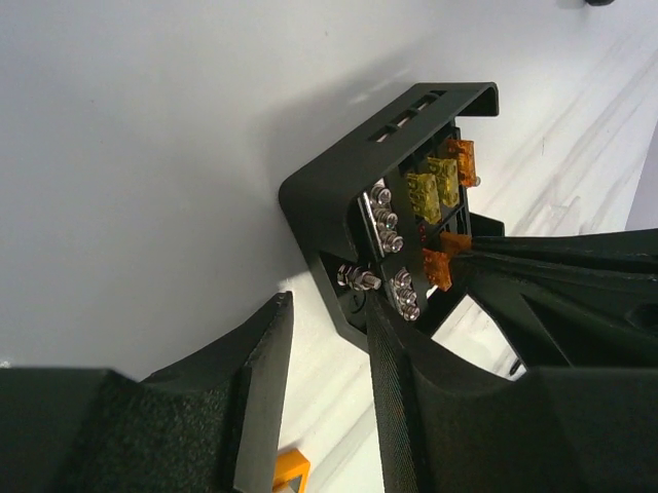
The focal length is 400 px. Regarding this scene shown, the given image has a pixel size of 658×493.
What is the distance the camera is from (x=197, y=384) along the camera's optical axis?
6.7 cm

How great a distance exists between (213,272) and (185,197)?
2.6 centimetres

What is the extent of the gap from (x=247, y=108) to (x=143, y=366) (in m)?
0.084

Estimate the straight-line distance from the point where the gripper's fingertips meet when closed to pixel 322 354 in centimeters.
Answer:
4.1

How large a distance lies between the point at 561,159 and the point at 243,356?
316 mm

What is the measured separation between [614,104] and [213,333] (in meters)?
0.408

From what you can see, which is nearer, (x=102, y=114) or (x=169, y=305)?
(x=102, y=114)

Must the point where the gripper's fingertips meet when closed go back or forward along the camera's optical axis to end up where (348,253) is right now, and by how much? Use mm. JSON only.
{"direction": "back", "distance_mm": 23}

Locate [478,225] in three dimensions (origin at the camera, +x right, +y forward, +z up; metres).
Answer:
(0.073, 0.197, 0.011)

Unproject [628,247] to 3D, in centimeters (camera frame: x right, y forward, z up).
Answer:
(9.7, 12.9, 0.0)

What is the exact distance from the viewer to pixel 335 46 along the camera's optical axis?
135mm

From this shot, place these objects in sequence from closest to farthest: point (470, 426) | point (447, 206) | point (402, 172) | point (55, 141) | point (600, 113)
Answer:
1. point (470, 426)
2. point (55, 141)
3. point (402, 172)
4. point (447, 206)
5. point (600, 113)

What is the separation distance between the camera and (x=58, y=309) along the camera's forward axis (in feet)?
0.330

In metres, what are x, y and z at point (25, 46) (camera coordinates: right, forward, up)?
(-0.063, 0.082, 0.041)

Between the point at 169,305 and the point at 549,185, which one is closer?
the point at 169,305

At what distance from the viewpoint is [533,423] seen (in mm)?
33

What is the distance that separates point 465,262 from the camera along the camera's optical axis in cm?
16.3

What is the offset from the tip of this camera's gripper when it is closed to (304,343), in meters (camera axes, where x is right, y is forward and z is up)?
(-0.004, 0.019, -0.022)

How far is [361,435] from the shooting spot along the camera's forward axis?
224 mm

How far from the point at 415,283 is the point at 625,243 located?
7.2 cm

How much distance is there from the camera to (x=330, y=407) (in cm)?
19.5

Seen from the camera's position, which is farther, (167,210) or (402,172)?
(402,172)

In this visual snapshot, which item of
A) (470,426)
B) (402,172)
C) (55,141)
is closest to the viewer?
(470,426)

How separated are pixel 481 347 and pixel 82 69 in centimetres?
30.6

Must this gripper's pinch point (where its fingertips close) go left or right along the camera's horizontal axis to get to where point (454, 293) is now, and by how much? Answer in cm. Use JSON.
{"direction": "right", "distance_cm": 6.2}

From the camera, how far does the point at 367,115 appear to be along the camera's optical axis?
0.155 m

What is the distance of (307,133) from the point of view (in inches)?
5.41
